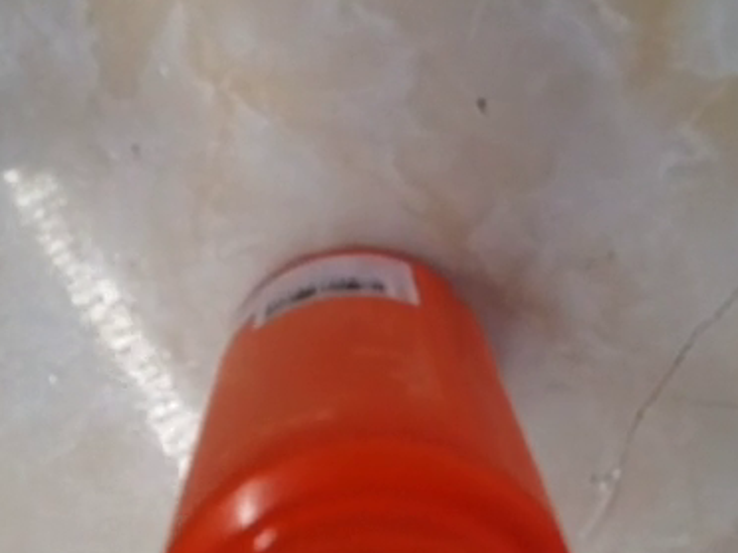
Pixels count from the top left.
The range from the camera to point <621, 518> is 21.1 cm.
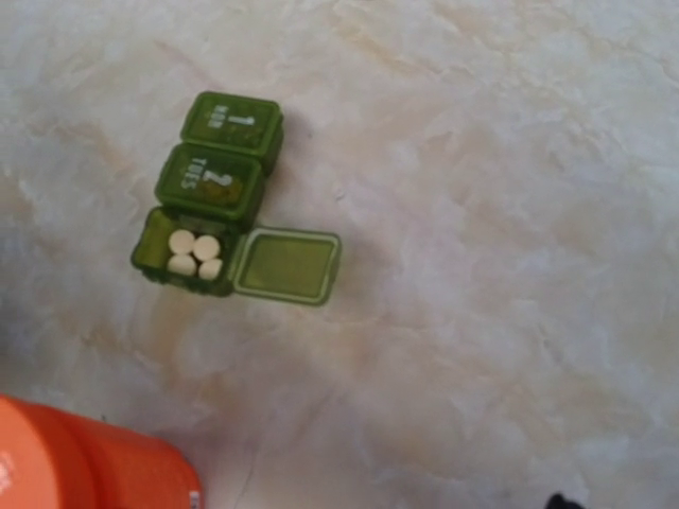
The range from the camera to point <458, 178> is 24.4 cm.
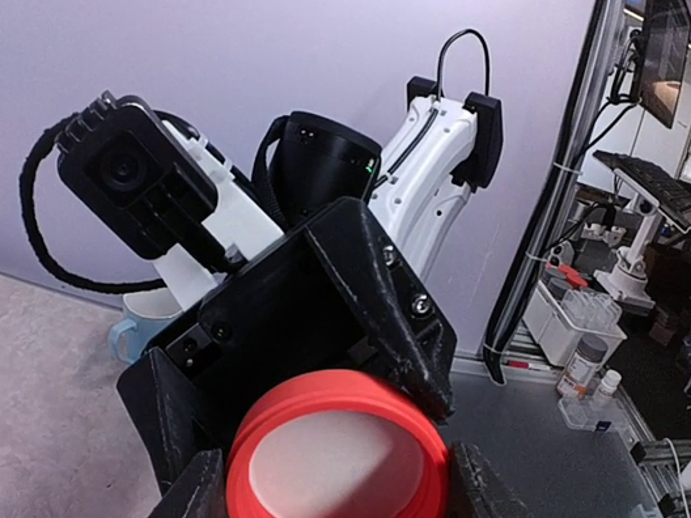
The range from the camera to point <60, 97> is 60.0 cm.
